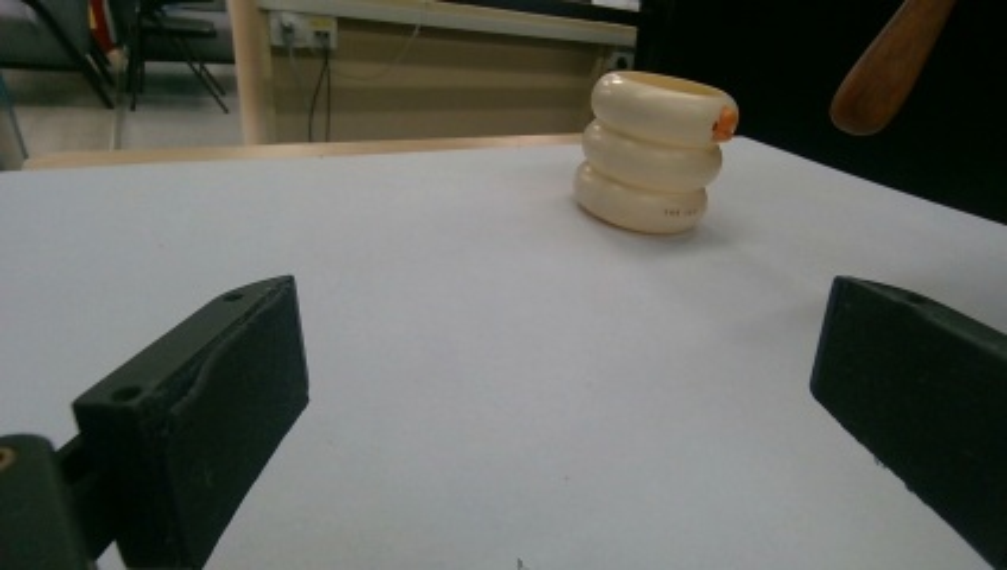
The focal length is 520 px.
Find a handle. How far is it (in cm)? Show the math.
Position in the image: (879, 81)
Edge pixels: (870, 46), (915, 76)
Size in the image = sqrt((915 - 870)^2 + (76 - 46)^2) = 54 px
Real size: about 2.7 cm
Depth = focal length * real size / size in the image = 520 * 2.7 / 54 = 26.0 cm
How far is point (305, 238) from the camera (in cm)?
30.4
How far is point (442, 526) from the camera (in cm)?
16.1
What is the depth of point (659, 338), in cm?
26.5
